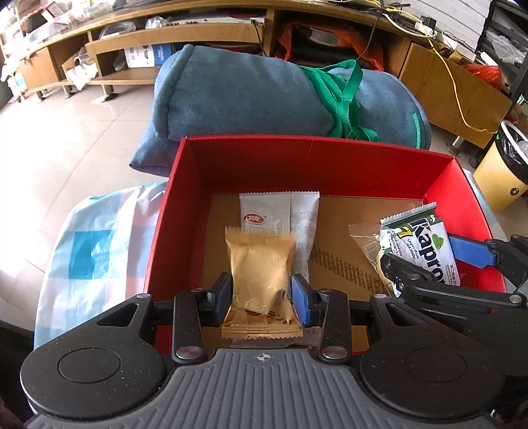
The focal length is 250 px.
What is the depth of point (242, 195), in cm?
22.6
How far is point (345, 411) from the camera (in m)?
0.040
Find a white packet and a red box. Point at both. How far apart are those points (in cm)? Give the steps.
White packet: pixel (264, 213), depth ≈ 21.3 cm
Red box: pixel (218, 164), depth ≈ 21.7 cm
Gap in the image plane ≈ 6.1 cm
Depth gap = 21.7 - 21.3 = 0.4 cm
Straight-line distance = √(gap in the image plane² + depth gap²) = √(6.1² + 0.4²) = 6.1 cm
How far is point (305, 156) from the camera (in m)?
0.210
